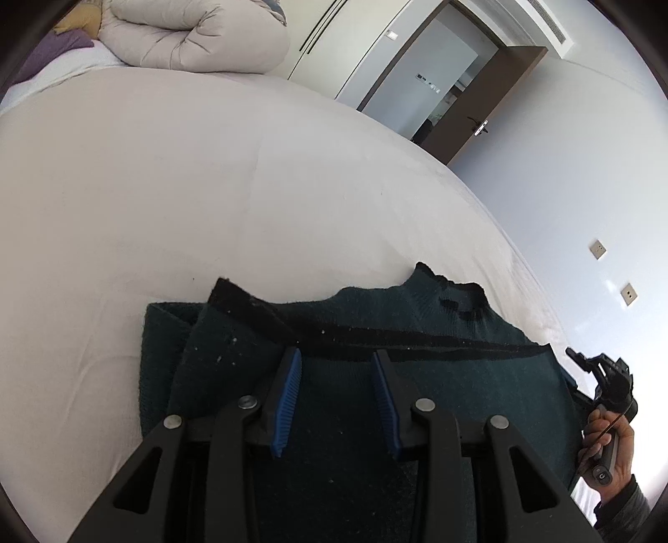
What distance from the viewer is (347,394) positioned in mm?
109

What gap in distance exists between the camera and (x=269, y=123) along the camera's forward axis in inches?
11.78

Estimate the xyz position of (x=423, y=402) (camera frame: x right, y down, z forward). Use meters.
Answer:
(0.029, 0.037, 0.075)

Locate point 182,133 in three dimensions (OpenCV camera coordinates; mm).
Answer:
(-152, -156, 188)

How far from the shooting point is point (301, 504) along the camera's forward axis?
0.073m

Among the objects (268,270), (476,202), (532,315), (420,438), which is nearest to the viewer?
(420,438)

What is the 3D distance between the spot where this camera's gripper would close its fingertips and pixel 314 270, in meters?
0.059

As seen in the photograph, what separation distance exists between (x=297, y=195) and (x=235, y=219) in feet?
0.235

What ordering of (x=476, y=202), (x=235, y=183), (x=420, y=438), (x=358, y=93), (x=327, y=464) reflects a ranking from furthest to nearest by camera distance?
(x=358, y=93), (x=476, y=202), (x=235, y=183), (x=327, y=464), (x=420, y=438)

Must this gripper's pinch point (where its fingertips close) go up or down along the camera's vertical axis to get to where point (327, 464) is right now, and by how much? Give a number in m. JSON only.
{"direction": "down", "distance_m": 0.037}

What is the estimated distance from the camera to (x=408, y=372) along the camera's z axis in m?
0.134

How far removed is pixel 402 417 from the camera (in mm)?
72

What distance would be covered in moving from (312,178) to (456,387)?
22.4 centimetres

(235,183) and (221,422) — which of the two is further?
(235,183)

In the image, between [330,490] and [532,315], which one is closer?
[330,490]

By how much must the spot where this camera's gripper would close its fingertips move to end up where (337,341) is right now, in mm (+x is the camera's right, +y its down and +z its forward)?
(1, -10, -8)

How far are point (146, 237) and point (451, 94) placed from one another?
4011 mm

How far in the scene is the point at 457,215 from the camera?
0.470 m

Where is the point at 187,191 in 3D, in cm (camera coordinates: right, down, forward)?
(-10.2, -6.8, 14.8)

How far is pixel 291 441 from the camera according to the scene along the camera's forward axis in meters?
0.089

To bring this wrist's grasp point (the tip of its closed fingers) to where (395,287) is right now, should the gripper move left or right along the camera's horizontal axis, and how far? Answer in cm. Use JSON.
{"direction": "right", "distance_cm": 4.1}

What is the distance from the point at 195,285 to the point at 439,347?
15.2 centimetres

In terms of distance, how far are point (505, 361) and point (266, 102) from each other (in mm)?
539

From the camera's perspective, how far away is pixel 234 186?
17.5 centimetres

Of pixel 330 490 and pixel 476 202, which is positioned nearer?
pixel 330 490

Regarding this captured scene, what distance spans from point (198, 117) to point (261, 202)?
0.594 feet

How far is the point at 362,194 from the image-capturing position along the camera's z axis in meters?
0.275
